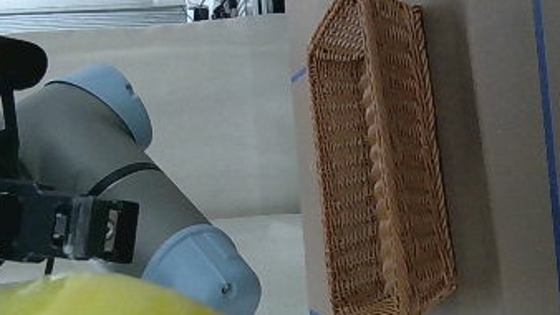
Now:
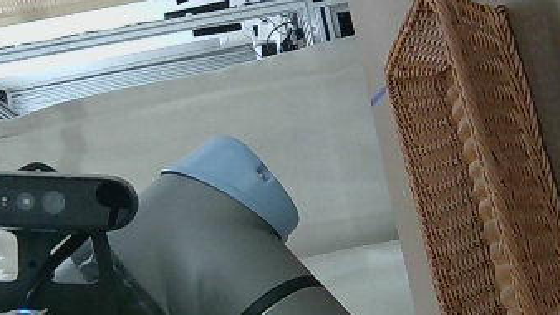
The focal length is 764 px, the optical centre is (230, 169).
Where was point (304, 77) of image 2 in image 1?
[231, 45]
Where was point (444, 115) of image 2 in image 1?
[355, 99]
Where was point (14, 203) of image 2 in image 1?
moved
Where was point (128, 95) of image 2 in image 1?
[55, 38]
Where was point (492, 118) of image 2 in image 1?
[395, 107]
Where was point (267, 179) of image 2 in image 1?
moved
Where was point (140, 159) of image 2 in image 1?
hidden
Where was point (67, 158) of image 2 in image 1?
out of view
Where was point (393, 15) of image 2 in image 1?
out of view
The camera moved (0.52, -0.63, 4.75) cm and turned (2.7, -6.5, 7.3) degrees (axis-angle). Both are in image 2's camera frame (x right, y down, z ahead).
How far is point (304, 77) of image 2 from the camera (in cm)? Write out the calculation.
In image 1: (231, 45)
Lens distortion: small
Without the rotation = (231, 45) rotated by (-2.7, 6.5, -7.3) degrees = (304, 76)
Disparity in y = 76 - 77 = -1 px, too small to triangulate
Depth by eye ≈ 182.0 cm
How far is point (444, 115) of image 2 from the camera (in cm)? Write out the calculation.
In image 1: (355, 99)
Lens distortion: small
Without the rotation = (355, 99) rotated by (-2.7, 6.5, -7.3) degrees = (437, 113)
Disparity in x = 437 - 444 = -7 px, too small to triangulate
Depth by eye ≈ 83.7 cm
